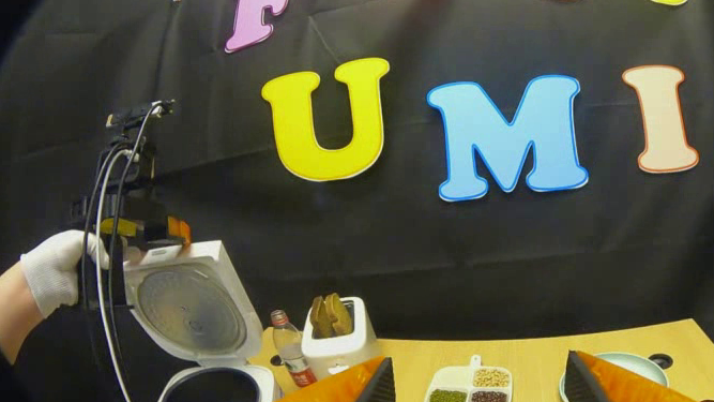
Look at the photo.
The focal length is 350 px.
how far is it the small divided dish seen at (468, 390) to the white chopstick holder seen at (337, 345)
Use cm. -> 26.0 cm
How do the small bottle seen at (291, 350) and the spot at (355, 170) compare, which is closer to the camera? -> the small bottle seen at (291, 350)
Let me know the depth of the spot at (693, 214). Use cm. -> 52.9 cm
